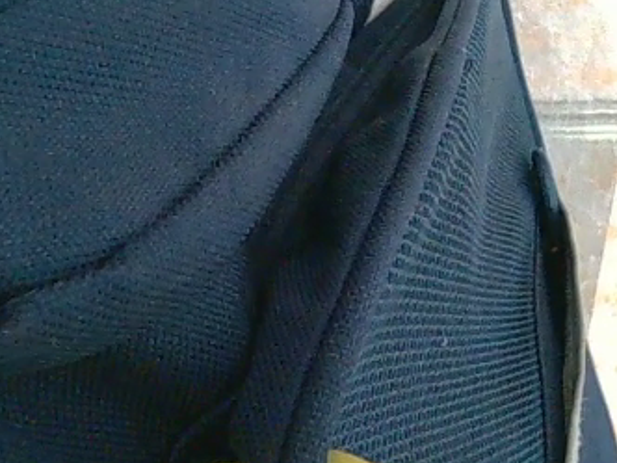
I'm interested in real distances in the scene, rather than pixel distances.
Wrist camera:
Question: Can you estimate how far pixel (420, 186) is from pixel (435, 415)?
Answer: 3.7 centimeters

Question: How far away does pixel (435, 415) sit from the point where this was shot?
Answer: 11.8 centimeters

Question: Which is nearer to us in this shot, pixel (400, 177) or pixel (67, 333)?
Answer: pixel (67, 333)

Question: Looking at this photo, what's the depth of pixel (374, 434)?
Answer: 10.4 centimeters

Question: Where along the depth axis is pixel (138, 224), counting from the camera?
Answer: 8.3 centimeters

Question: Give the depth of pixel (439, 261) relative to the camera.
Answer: 11.7 centimeters

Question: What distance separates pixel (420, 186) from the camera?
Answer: 11.0 centimeters

